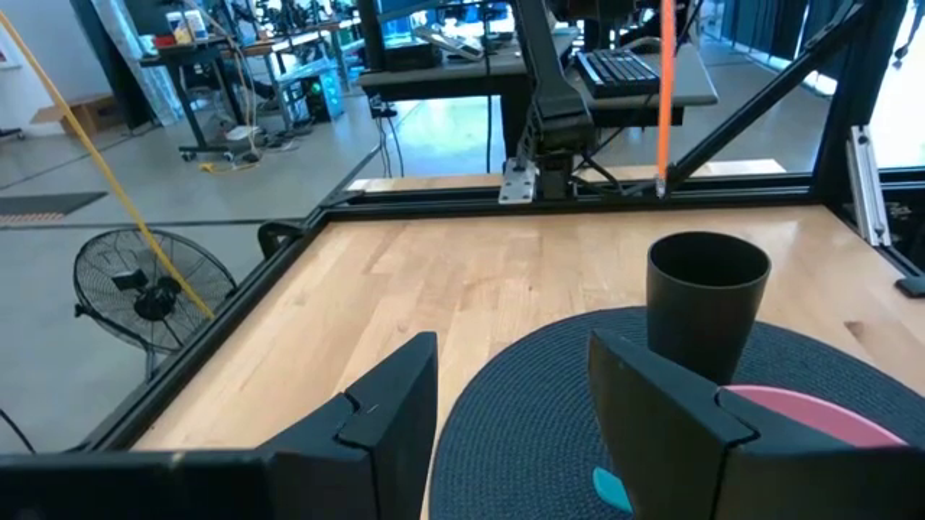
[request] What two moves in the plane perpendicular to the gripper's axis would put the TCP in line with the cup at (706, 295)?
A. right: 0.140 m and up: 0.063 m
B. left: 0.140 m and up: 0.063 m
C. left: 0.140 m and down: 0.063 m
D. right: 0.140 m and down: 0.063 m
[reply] D
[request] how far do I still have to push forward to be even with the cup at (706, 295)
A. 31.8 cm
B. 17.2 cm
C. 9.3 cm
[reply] B
